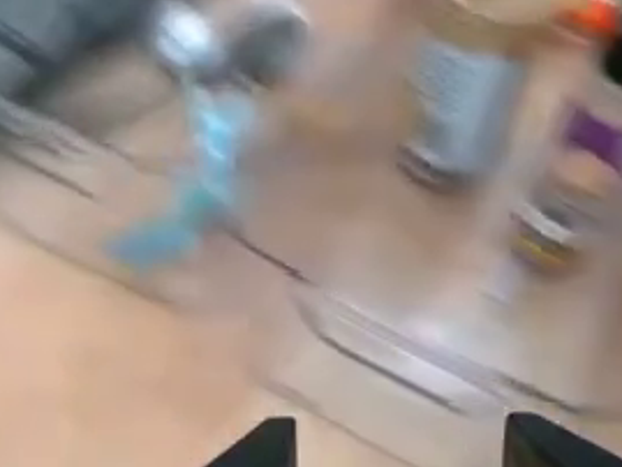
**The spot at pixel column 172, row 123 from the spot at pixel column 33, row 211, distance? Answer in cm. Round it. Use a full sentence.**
The spot at pixel column 33, row 211 lies at a distance from the spot at pixel column 172, row 123 of about 9 cm.

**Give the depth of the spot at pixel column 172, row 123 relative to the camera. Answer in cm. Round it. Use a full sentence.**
The range from the camera to the spot at pixel column 172, row 123 is 42 cm.

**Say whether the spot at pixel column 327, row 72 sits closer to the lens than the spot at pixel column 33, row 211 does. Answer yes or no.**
No

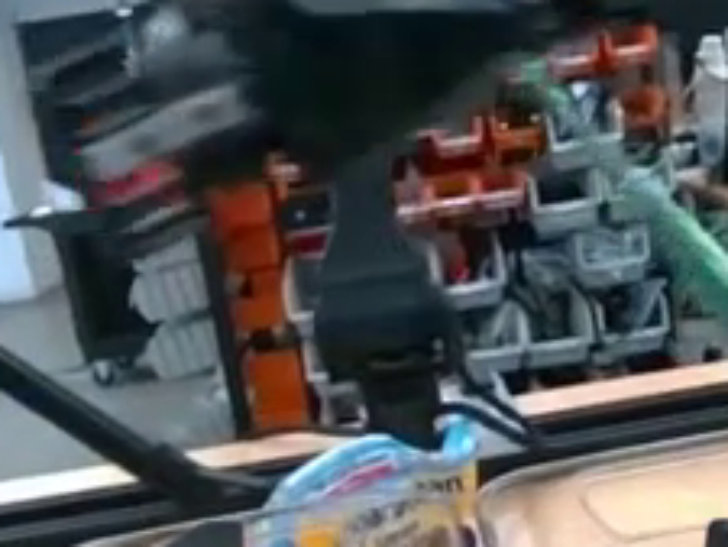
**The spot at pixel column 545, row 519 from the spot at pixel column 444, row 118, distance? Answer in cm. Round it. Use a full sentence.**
The spot at pixel column 444, row 118 lies at a distance from the spot at pixel column 545, row 519 of about 39 cm.

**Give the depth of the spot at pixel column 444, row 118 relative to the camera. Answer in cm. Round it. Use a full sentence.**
The range from the camera to the spot at pixel column 444, row 118 is 28 cm.

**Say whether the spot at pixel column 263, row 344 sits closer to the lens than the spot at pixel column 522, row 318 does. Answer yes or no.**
No

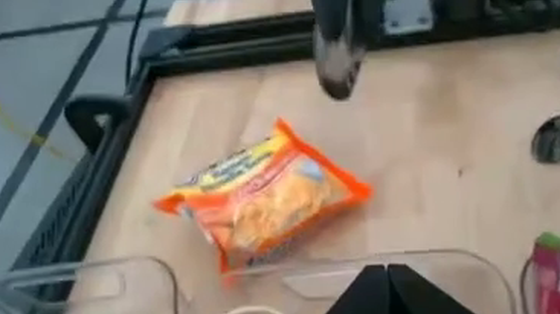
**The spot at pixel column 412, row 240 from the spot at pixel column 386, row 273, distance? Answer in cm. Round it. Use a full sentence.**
The spot at pixel column 386, row 273 lies at a distance from the spot at pixel column 412, row 240 of about 29 cm.

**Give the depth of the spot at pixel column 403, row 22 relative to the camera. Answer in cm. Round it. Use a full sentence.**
The range from the camera to the spot at pixel column 403, row 22 is 54 cm.

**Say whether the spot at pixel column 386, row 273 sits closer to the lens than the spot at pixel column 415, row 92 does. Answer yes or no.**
Yes

